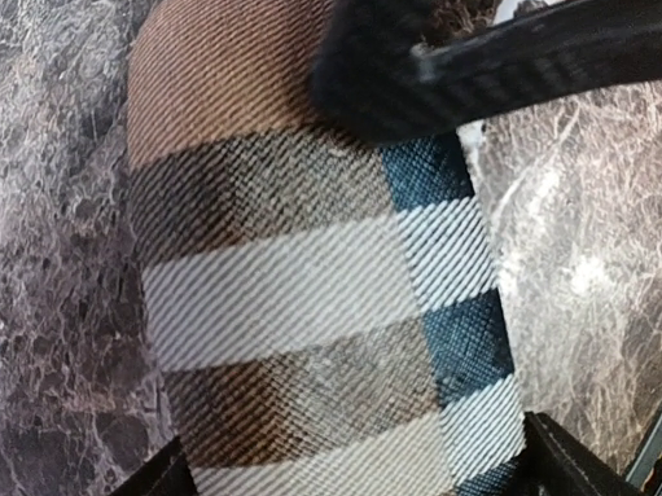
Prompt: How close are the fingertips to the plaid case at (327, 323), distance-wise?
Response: around 1.9 inches

